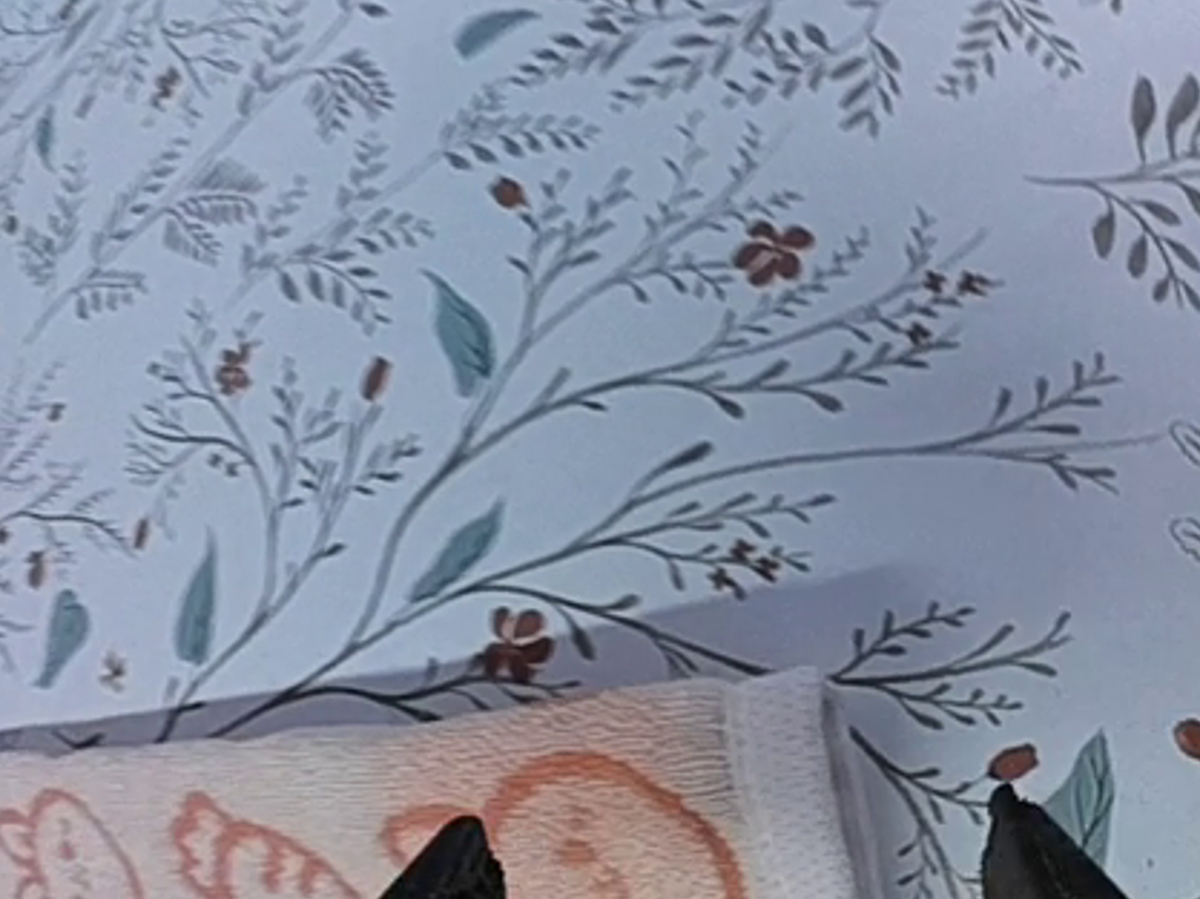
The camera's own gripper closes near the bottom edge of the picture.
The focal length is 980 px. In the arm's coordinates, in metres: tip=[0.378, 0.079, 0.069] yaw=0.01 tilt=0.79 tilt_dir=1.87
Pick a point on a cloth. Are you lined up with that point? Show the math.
Cloth: at (136, 897)
Where the gripper would land if lowered straight down: (835, 793)
Error right in the picture ≈ -0.178 m
Error up in the picture ≈ -0.047 m
Picture right, in the arm's axes = (cos(yaw), sin(yaw)) = (cos(0.01), sin(0.01)) = (1.000, 0.010)
Picture up, in the arm's axes = (-sin(yaw), cos(yaw)) = (-0.010, 1.000)
Move = error right × picture right + error up × picture up = -0.178 × (1.000, 0.010) + (-0.047) × (-0.010, 1.000) = (-0.178, -0.049) m
Goal = tip + move = (0.378, 0.079) + (-0.178, -0.049) = (0.200, 0.030) m
Length of the move = √((-0.178)² + (-0.049)²) = 0.185 m
Lined up (within 0.02 m)? 0.185 ≥ 0.02, so no
